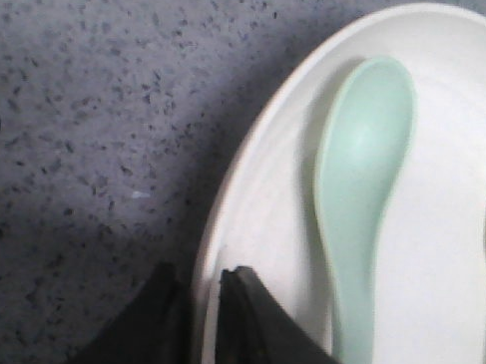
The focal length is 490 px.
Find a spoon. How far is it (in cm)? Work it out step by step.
Location: (370, 116)
Edges: (333, 326), (379, 57)
Apparent size = sqrt((379 - 333)**2 + (326 - 57)**2) = 273 px
Physical size ~ 9.0 cm
Depth = focal length * physical size / apparent size = 490 * 9.0 / 273 = 16.2 cm
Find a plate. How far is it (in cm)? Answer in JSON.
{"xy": [437, 282], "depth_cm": 19.0}
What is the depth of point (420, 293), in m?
0.185
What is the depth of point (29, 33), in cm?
12.7
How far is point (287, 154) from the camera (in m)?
0.156
